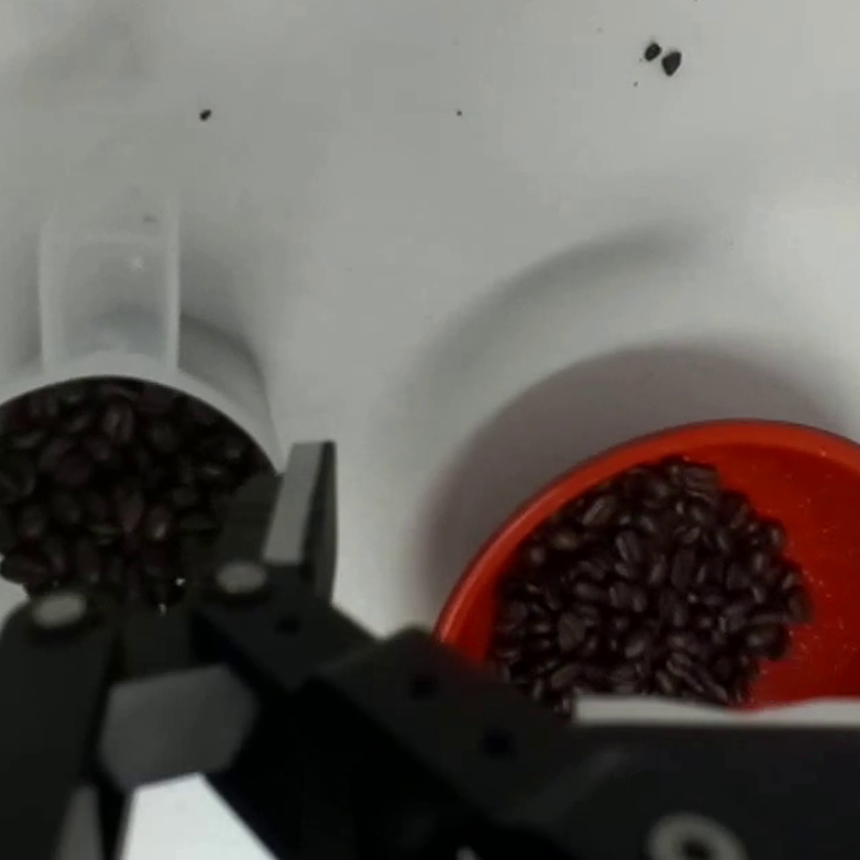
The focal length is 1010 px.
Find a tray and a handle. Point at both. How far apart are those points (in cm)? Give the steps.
Tray: pixel (530, 256), depth ≈ 29.8 cm
Handle: pixel (108, 249), depth ≈ 28.0 cm
Gap in the image plane ≈ 11.9 cm
Depth gap = 29.8 − 28.0 = 1.8 cm
Straight-line distance = √(gap in the image plane² + depth gap²) = √(11.9² + 1.8²) = 12.0 cm
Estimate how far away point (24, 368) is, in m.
0.29
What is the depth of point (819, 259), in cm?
31.2
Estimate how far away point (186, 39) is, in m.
0.27
